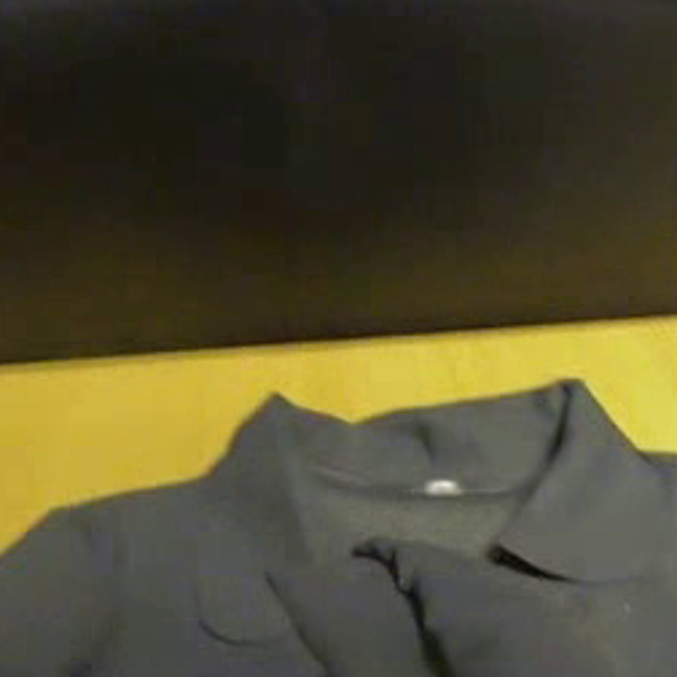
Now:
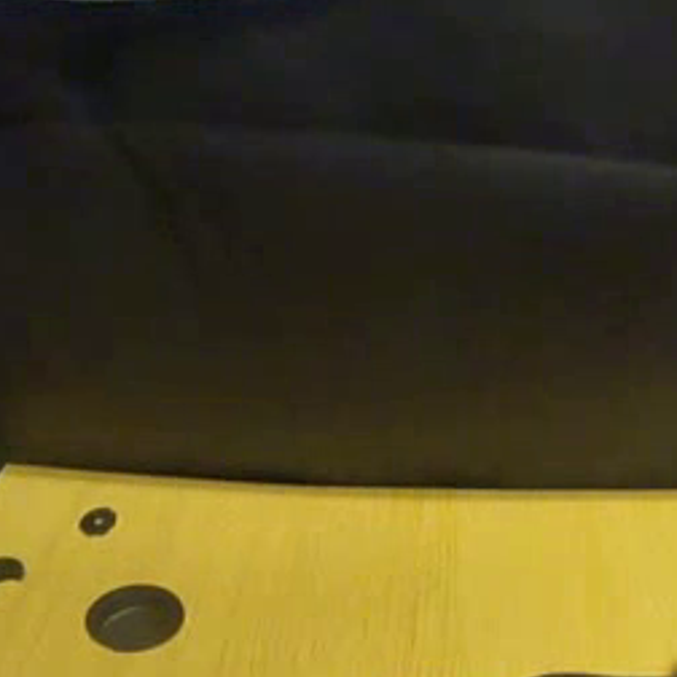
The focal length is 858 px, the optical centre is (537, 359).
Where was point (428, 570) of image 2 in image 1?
[41, 431]
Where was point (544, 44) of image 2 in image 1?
out of view
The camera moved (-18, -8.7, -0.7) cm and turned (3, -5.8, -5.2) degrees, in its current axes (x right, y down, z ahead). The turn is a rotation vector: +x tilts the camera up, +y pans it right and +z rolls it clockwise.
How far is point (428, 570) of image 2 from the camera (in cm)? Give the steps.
In image 1: (41, 431)
Lens distortion: too large to triangulate
Estimated depth ≈ 45.9 cm
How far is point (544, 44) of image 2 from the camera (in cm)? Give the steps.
In image 1: out of view, so can't triangulate
Estimated depth ≈ 28.5 cm
